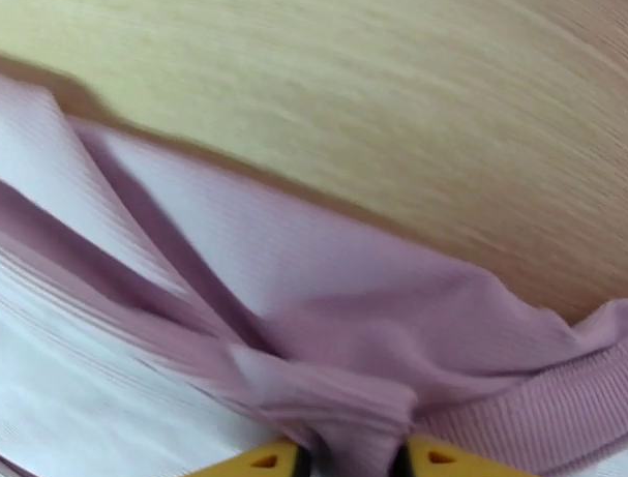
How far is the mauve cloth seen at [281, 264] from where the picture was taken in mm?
100 mm.
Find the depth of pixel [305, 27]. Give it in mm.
101 mm.
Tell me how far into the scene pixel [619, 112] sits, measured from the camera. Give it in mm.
97 mm.
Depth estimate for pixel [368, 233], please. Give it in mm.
104 mm.
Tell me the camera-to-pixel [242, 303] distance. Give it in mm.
101 mm.
